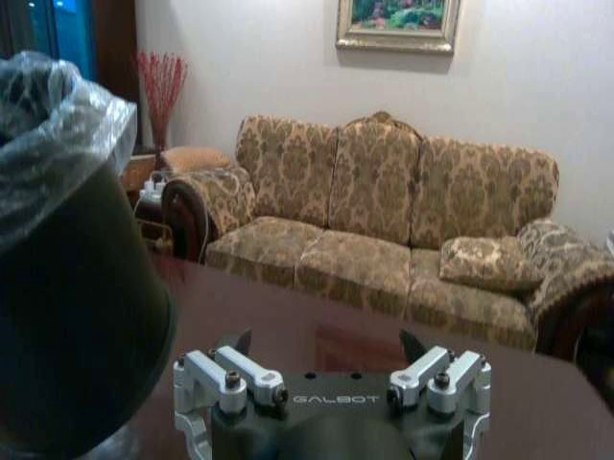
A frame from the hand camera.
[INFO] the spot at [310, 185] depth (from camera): 212 centimetres
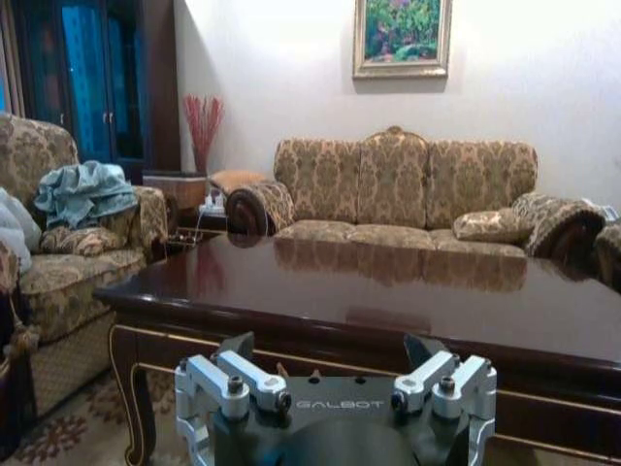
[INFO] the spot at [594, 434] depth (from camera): 74 centimetres
